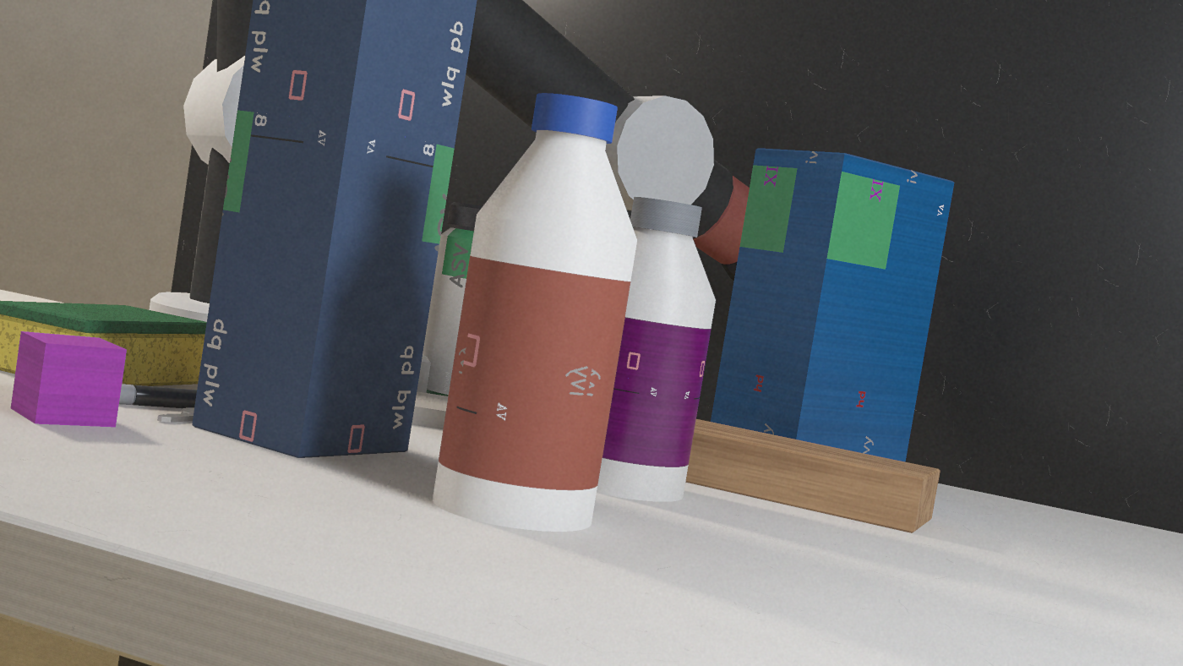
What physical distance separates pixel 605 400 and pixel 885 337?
0.264 metres

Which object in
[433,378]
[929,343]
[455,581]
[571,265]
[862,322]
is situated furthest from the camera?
[929,343]

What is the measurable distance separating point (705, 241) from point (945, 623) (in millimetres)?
560

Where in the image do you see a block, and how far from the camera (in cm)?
(813,477), 61.9 cm

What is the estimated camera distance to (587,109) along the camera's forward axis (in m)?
0.487

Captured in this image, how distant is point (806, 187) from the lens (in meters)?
0.691

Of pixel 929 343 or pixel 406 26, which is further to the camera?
pixel 929 343

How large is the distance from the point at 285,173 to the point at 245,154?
2.5cm

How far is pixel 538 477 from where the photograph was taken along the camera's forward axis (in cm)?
48.0

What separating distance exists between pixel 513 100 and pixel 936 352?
1.448ft

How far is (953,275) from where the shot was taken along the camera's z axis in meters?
1.117

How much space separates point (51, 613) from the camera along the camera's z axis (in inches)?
15.05

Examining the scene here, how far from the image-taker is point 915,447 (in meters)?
1.128

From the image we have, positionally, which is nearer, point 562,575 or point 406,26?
point 562,575

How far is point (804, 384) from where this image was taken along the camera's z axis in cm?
68.1

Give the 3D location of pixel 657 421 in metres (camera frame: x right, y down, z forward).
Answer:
(0.028, 0.037, 0.575)

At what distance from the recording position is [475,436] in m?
0.483

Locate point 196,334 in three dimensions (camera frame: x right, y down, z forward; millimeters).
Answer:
(-203, 1, 701)
